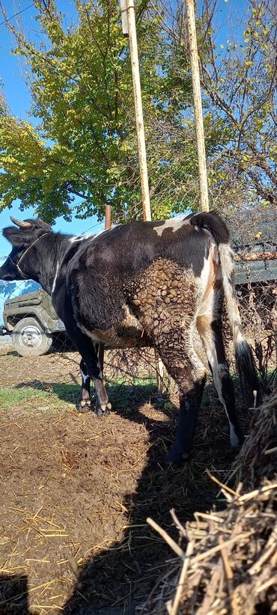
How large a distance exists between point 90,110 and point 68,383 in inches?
454

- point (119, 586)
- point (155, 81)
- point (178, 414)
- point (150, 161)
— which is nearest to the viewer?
point (119, 586)

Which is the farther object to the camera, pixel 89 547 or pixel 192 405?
pixel 192 405

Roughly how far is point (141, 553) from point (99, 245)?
316 cm

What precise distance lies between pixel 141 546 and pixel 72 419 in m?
2.53

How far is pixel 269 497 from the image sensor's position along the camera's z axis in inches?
61.0

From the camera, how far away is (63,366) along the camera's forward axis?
414 inches

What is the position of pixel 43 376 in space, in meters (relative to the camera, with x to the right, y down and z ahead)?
(-1.98, 1.44, 9.36)

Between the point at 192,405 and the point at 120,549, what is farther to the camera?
the point at 192,405

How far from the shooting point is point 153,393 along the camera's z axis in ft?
21.1

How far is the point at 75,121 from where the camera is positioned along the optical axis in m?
16.5

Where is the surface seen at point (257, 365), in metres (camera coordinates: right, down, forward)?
(1.43, 0.70, 5.42)

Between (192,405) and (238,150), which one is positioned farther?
(238,150)

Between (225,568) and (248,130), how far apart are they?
47.8 feet

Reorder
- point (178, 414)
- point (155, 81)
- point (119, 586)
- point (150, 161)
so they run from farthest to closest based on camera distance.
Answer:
point (155, 81) > point (150, 161) > point (178, 414) > point (119, 586)

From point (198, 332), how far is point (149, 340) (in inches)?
20.8

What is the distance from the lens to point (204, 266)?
4.34m

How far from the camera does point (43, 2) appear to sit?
1705 cm

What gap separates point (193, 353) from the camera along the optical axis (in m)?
4.34

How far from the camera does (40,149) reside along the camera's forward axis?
1684 centimetres

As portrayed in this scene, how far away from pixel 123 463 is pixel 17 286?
10795 mm

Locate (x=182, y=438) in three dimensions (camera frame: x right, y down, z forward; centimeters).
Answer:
(39, 118, 406)

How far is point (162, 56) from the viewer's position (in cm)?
1536
